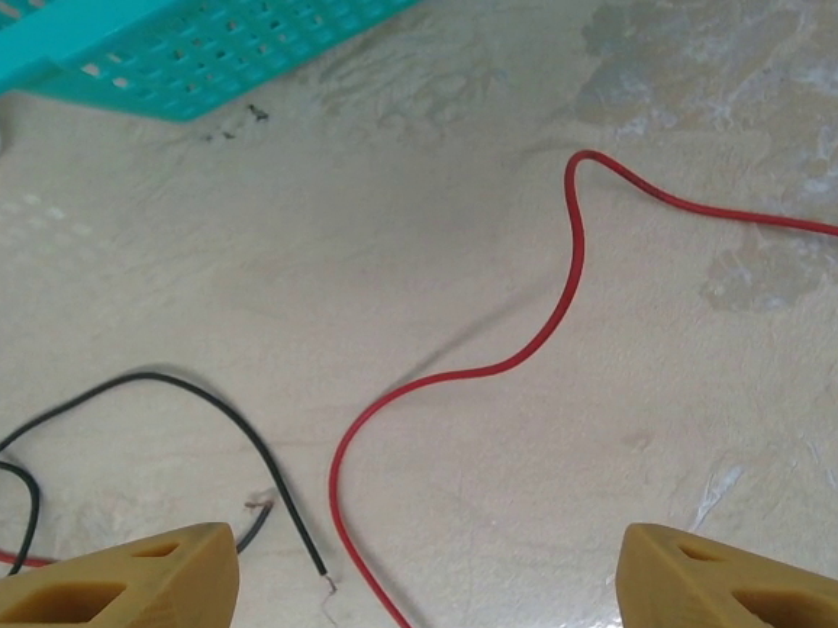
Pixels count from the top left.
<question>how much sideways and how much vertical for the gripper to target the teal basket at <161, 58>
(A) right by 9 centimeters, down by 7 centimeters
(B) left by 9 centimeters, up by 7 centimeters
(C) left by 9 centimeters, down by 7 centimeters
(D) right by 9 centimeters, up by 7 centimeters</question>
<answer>B</answer>
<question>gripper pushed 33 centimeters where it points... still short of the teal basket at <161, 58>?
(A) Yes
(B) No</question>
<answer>B</answer>
